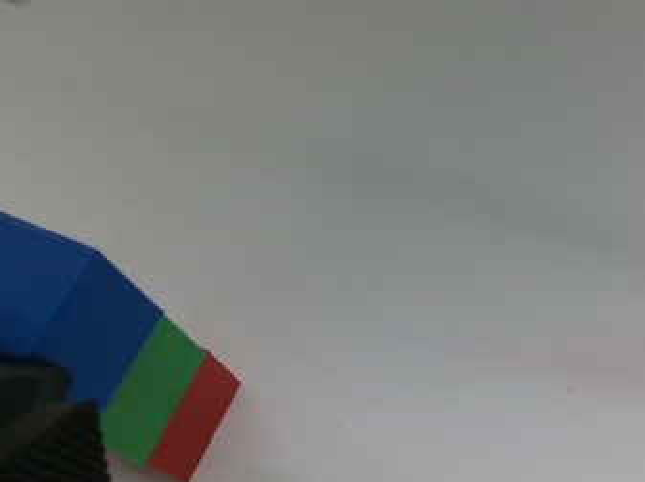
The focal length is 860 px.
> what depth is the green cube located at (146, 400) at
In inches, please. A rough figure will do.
13
